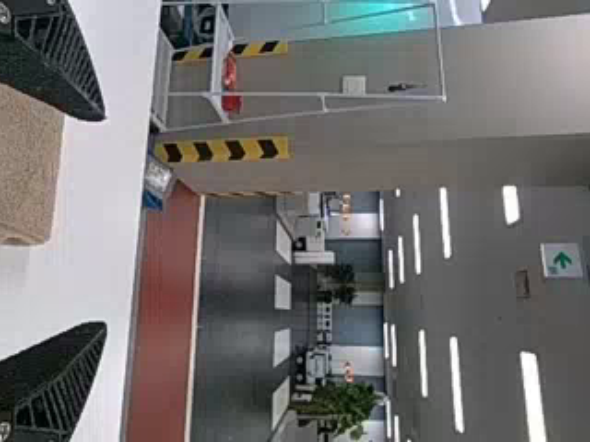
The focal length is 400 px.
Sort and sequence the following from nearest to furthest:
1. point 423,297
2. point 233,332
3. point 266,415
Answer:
point 233,332, point 266,415, point 423,297

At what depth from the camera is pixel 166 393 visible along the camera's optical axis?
2.685 m

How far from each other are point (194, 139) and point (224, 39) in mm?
561

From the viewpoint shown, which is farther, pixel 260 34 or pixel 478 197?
pixel 478 197

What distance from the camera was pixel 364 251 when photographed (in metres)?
13.159

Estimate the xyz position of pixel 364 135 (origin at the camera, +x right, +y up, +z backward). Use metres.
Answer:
(0.363, 0.457, -2.165)

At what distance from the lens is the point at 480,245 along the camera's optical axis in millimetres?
4940

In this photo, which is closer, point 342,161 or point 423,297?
point 342,161

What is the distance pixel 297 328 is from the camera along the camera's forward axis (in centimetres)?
936.6

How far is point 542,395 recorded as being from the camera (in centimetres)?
345.0

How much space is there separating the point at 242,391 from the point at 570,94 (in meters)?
4.100

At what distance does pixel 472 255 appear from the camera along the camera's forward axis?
17.063 feet

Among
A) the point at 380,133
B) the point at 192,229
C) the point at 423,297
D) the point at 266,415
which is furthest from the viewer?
the point at 423,297

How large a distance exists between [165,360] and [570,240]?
117.92 inches

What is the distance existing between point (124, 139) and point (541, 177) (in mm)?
2744

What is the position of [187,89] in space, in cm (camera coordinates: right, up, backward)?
(-64.9, 79.1, -234.9)

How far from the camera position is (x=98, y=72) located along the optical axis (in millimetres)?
453

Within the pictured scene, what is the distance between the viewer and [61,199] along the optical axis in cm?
38.9

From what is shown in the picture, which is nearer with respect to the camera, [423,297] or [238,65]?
[238,65]

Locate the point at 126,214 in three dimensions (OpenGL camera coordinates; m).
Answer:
(-0.221, 0.008, -0.507)

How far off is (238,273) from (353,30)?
115.61 inches

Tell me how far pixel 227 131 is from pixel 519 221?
2.974m

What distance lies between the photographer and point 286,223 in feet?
25.829
